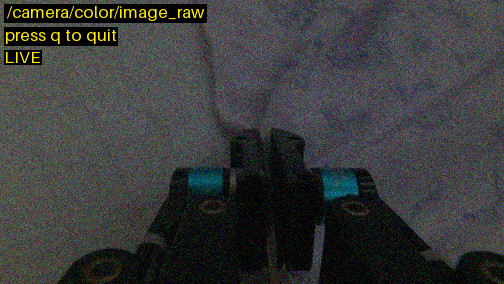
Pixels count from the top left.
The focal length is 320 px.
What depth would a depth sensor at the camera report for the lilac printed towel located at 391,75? 15.9 cm
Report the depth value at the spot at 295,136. 9.6 cm
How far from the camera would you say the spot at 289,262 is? 8.0 cm
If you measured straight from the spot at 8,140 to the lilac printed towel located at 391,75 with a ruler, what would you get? 16.2 cm
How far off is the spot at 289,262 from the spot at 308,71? 8.3 cm
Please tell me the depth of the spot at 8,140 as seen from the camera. 10.0 cm
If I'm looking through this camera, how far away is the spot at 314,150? 11.3 cm
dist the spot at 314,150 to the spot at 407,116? 5.6 cm
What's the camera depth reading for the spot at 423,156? 12.7 cm
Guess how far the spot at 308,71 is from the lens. 13.6 cm
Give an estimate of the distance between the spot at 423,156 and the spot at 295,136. 6.2 cm
